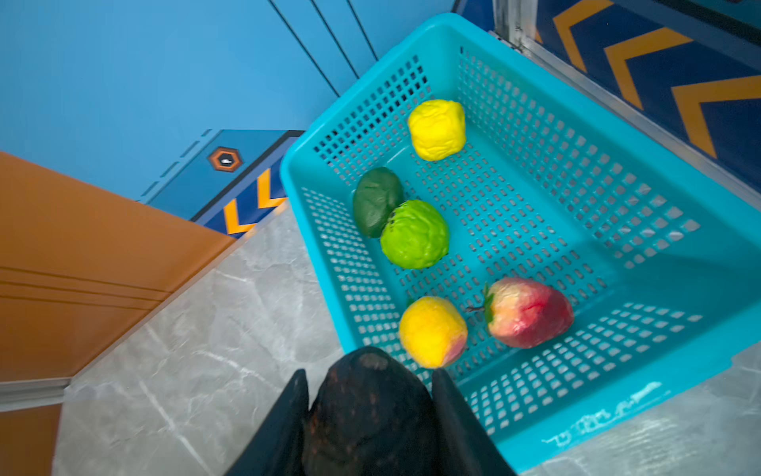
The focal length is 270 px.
If I drew a straight line from the yellow fruit @ (436,129) to the teal basket @ (617,411), how long would it be? 264 millimeters
What width must the gripper clear to close on the yellow fruit @ (436,129)? 63 millimeters
What's the camera's distance to the yellow fruit @ (436,129)? 305 millimeters
How do the teal basket and the near-black fruit @ (367,411) compare, which is closer to the camera? the near-black fruit
